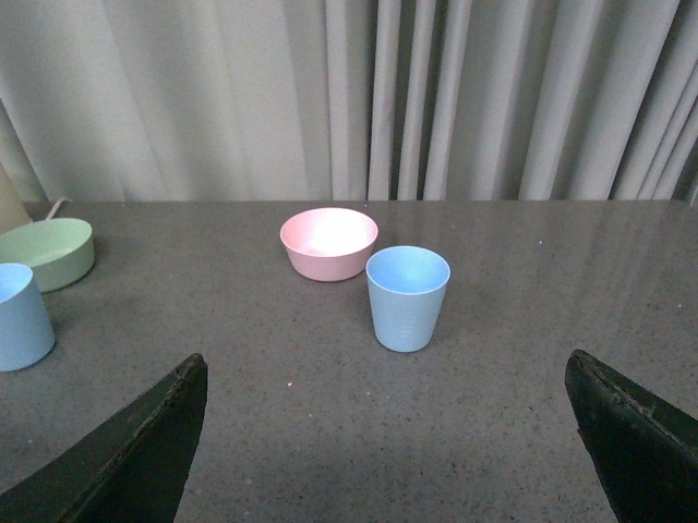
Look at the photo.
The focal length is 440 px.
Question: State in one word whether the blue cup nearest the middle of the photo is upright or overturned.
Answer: Upright

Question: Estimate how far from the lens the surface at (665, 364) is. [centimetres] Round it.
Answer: Roughly 40cm

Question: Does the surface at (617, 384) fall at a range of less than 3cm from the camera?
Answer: No

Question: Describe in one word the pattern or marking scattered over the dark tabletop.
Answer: Speckled

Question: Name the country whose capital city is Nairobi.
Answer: Kenya

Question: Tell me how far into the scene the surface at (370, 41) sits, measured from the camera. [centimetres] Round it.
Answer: Roughly 58cm

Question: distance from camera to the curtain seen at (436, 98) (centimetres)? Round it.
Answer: Roughly 61cm

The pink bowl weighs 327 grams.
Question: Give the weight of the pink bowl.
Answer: 327 grams

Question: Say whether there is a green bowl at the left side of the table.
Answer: Yes, there is a light green bowl at the left side of the table.

